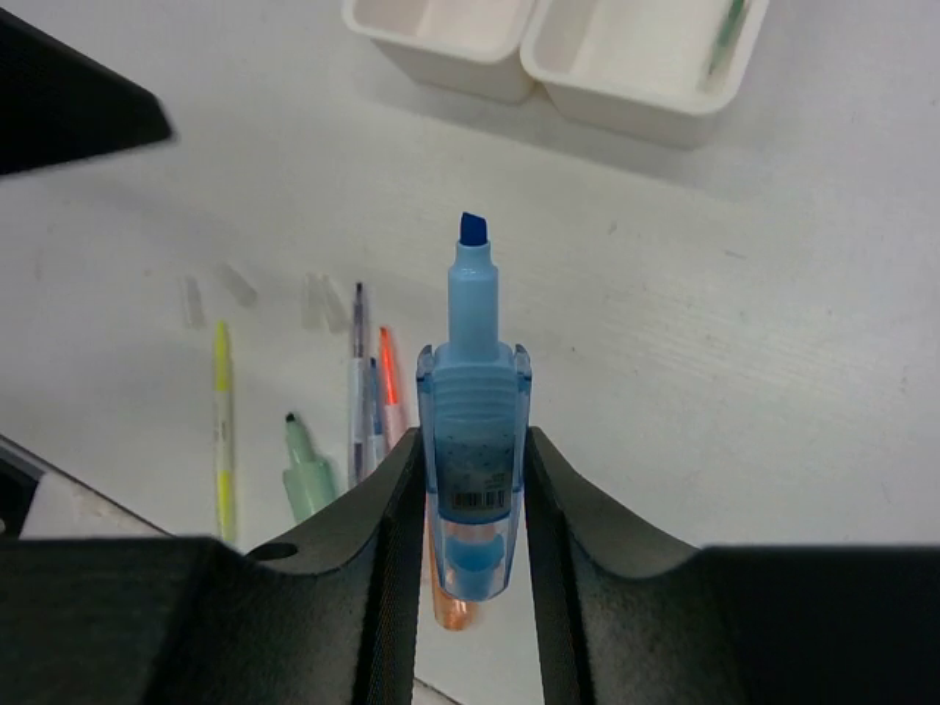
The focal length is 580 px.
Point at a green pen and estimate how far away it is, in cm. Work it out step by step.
Position in the image: (309, 478)
Opposite edges: (284, 471), (325, 458)
Span in the image = √((325 − 284)² + (471 − 458)²) = 43 px
True span ≈ 2.5 cm
Depth = focal length × true span ÷ span in the image = 580 × 2.5 ÷ 43 = 33.7 cm
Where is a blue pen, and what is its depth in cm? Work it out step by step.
Position in the image: (475, 381)
Opposite edges: (419, 406), (528, 406)
Span in the image = 528 − 419 = 109 px
True span ≈ 2.5 cm
Depth = focal length × true span ÷ span in the image = 580 × 2.5 ÷ 109 = 13.3 cm
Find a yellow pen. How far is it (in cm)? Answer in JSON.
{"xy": [221, 356], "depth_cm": 36.0}
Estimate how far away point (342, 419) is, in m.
0.338
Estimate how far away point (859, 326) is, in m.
0.275
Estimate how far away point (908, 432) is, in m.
0.266
